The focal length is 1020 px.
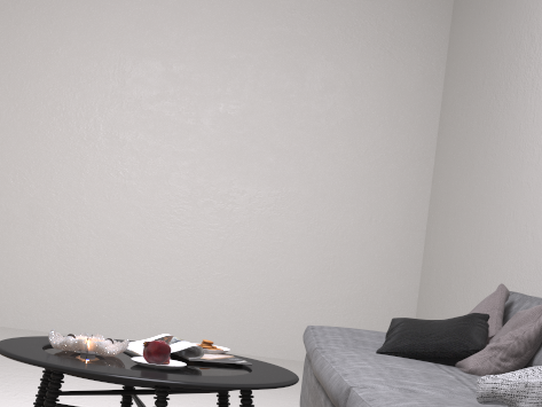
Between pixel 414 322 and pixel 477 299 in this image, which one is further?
pixel 477 299

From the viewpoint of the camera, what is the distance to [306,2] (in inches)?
315

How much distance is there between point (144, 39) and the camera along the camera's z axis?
7925mm

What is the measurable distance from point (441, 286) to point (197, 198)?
1.99m

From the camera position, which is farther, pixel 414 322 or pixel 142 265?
pixel 142 265

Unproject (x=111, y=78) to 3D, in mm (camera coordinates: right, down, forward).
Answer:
(-1241, -970, 7900)

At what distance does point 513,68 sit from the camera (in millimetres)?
6120

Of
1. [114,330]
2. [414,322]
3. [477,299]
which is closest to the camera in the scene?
[414,322]

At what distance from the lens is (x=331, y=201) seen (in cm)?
796

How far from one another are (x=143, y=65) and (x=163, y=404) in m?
5.45

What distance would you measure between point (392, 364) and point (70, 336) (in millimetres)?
1229

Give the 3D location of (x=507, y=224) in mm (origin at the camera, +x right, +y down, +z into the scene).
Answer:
(1318, 121, 5829)

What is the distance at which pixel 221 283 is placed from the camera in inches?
310

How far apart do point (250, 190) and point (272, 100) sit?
0.72 m

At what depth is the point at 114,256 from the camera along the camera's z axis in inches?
309

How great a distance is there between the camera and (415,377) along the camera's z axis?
11.2ft

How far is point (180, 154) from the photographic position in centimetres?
791

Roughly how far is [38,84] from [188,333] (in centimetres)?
226

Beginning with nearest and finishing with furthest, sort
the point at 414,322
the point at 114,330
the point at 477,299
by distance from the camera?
1. the point at 414,322
2. the point at 477,299
3. the point at 114,330

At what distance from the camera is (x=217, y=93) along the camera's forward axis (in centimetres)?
794

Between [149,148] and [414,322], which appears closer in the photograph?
[414,322]

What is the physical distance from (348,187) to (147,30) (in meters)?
1.98

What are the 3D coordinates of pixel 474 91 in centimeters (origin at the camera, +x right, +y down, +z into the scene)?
(136, -74, 700)
